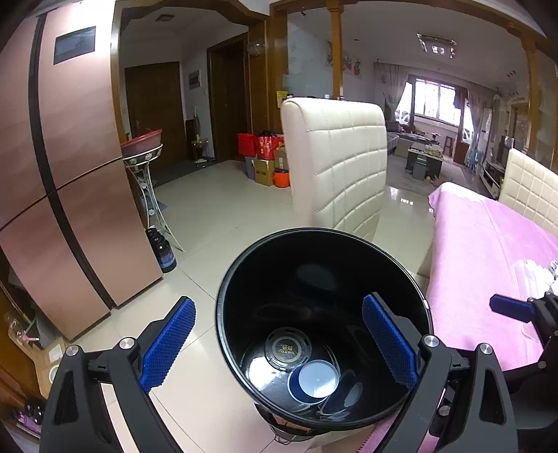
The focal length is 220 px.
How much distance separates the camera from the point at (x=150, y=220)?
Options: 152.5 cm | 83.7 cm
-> 152.5 cm
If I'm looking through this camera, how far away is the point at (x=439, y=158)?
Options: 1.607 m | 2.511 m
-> 2.511 m
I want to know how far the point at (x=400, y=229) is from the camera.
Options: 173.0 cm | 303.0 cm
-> 173.0 cm
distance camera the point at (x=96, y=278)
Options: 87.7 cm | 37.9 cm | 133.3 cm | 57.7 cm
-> 87.7 cm
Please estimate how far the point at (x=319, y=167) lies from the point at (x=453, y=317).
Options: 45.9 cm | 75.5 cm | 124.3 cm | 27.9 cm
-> 27.9 cm
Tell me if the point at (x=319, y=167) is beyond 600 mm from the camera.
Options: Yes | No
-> No
